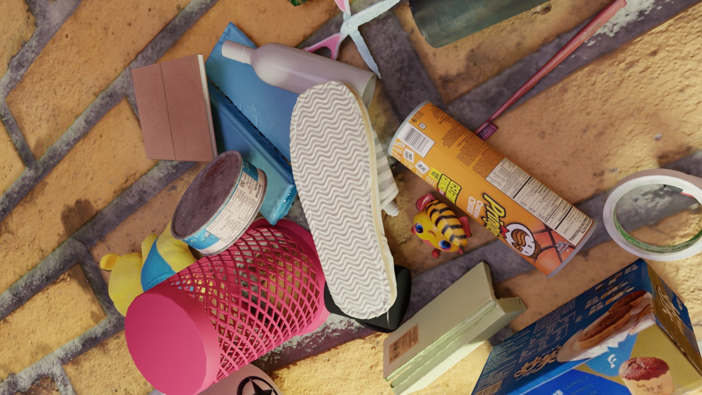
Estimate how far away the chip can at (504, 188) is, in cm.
54.1
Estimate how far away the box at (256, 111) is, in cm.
68.2
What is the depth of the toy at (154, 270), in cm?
82.1
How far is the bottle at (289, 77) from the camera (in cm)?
61.6
